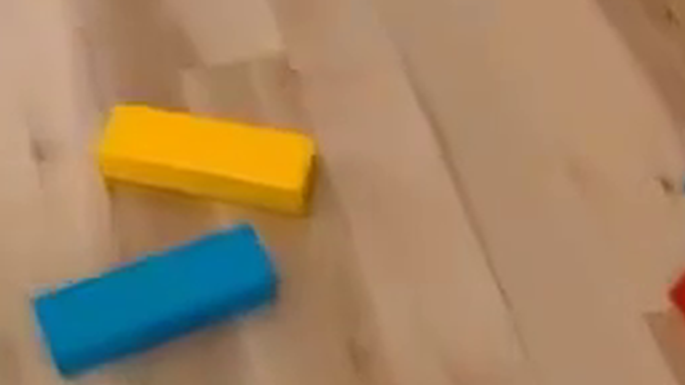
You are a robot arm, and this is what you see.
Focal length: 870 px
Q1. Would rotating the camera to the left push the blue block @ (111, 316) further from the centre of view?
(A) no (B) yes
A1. A

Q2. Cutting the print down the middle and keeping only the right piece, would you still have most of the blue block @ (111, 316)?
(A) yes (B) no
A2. B

